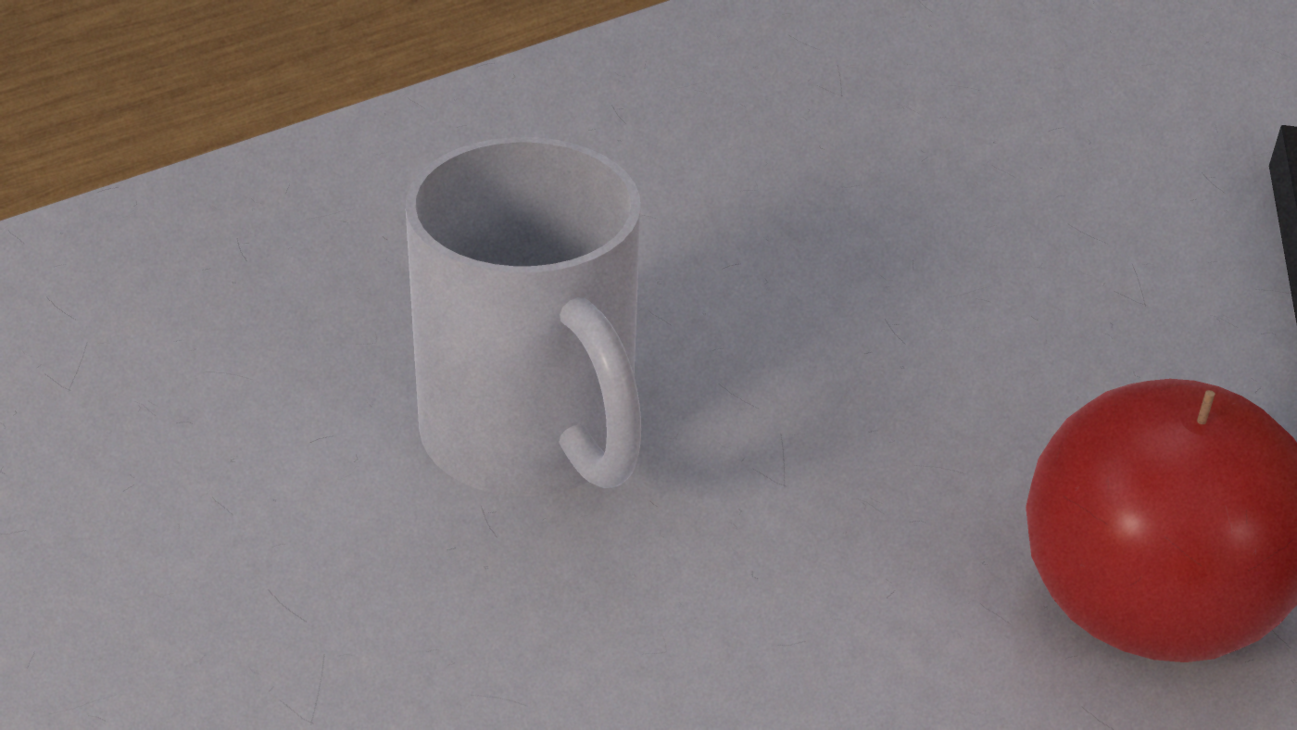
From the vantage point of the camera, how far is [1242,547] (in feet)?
1.60

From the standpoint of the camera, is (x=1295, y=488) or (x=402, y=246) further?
(x=402, y=246)

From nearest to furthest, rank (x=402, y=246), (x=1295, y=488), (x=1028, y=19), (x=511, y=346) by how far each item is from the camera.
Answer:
1. (x=1295, y=488)
2. (x=511, y=346)
3. (x=402, y=246)
4. (x=1028, y=19)

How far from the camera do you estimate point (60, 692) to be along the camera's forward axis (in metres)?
0.52

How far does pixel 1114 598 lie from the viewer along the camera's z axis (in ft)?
1.65

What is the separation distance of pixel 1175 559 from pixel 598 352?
0.17 meters

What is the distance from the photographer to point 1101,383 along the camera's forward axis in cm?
63.3

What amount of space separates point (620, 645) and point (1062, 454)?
0.14m

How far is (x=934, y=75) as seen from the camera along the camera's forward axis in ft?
2.58

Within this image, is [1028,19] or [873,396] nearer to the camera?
[873,396]

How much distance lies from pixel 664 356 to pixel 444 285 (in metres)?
0.12

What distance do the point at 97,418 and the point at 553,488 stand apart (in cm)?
15.3

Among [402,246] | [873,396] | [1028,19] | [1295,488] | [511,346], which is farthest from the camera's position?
[1028,19]

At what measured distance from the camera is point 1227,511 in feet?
1.60

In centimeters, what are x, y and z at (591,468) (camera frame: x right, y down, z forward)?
(-1.7, 3.1, 55.1)

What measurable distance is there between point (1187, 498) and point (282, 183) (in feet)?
1.22

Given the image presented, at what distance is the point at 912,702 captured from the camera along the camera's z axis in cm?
52.2

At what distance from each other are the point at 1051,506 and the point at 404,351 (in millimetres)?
234

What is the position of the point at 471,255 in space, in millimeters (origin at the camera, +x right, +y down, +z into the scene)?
(-57, -36, 596)

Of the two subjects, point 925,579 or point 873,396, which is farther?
point 873,396

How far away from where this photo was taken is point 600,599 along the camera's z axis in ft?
1.80

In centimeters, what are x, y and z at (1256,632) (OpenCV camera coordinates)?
(16.7, 7.4, 50.7)

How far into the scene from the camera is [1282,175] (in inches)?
28.06
